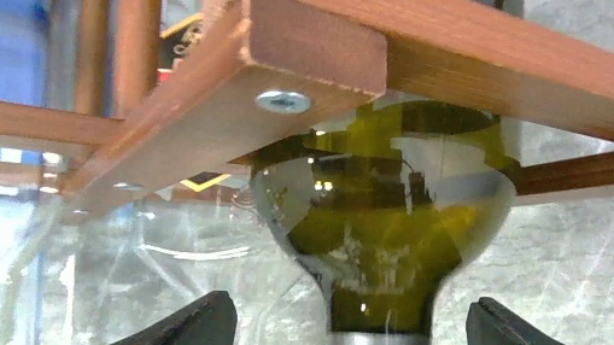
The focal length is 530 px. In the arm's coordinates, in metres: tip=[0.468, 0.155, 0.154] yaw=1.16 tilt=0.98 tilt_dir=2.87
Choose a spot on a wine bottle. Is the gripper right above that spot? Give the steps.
Wine bottle: pixel (382, 227)
Going straight down, the gripper lands at: (351, 308)
Offset right in the picture ≈ 0.016 m
Offset up in the picture ≈ 0.019 m
Picture right, in the arm's axes = (cos(yaw), sin(yaw)) = (cos(1.16), sin(1.16)) = (0.399, 0.917)
Picture up, in the arm's axes = (-sin(yaw), cos(yaw)) = (-0.917, 0.399)
Move = offset right × picture right + offset up × picture up = 0.016 × (0.399, 0.917) + 0.019 × (-0.917, 0.399) = (-0.011, 0.022) m
New position = tip + move = (0.468, 0.155) + (-0.011, 0.022) = (0.457, 0.177) m
Length of the move = √((-0.011)² + 0.022²) = 0.025 m
Lined up (within 0.02 m)? 0.025 ≥ 0.02, so no
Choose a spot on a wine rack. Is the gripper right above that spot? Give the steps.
Wine rack: pixel (526, 82)
Going straight down, the gripper lands at: (351, 308)
Offset right in the picture ≈ 0.045 m
Offset up in the picture ≈ 0.039 m
Picture right, in the arm's axes = (cos(yaw), sin(yaw)) = (cos(1.16), sin(1.16)) = (0.399, 0.917)
Picture up, in the arm's axes = (-sin(yaw), cos(yaw)) = (-0.917, 0.399)
Move = offset right × picture right + offset up × picture up = 0.045 × (0.399, 0.917) + 0.039 × (-0.917, 0.399) = (-0.018, 0.057) m
New position = tip + move = (0.468, 0.155) + (-0.018, 0.057) = (0.450, 0.212) m
Length of the move = √((-0.018)² + 0.057²) = 0.060 m
Lined up (within 0.02 m)? 0.060 ≥ 0.02, so no
